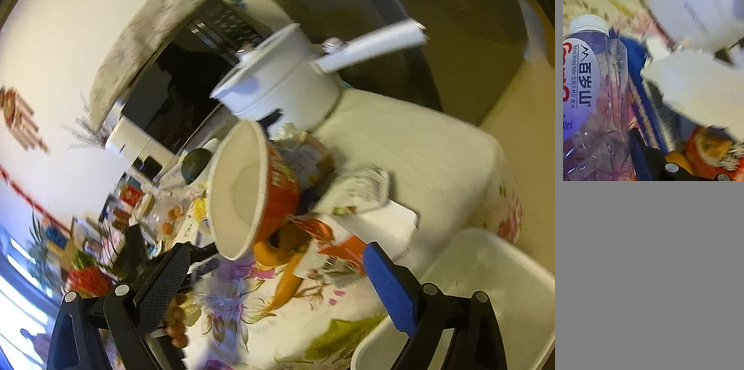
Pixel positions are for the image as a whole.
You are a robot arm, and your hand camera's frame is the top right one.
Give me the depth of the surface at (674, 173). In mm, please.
80
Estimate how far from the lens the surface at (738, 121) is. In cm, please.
14
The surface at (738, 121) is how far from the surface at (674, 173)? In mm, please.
90
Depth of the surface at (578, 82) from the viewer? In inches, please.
4
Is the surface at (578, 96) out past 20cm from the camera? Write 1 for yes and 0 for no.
0
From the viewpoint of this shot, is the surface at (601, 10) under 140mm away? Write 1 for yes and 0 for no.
0
